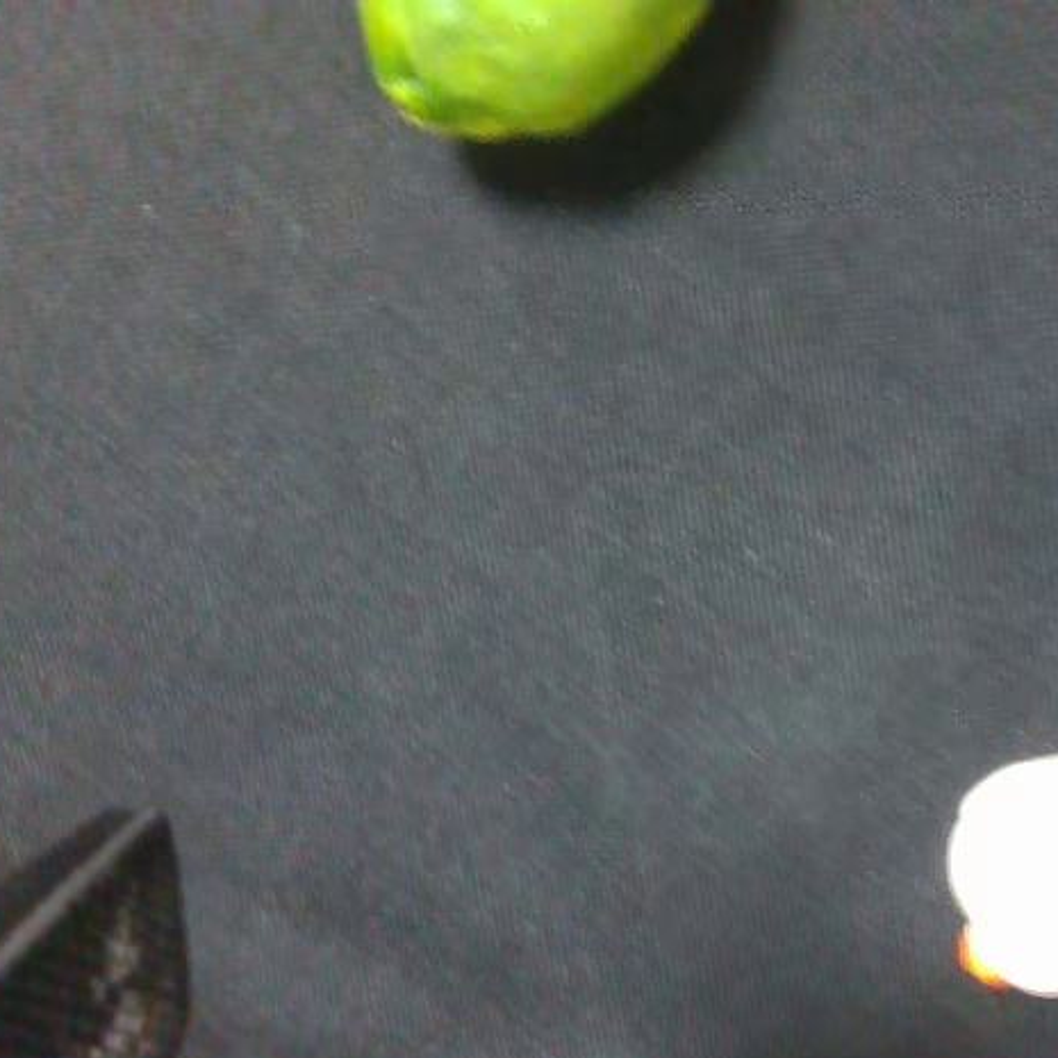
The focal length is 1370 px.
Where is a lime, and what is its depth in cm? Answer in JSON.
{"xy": [474, 69], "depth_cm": 23.6}
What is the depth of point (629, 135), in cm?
28.4
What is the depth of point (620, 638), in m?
0.305
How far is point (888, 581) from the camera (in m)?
0.296
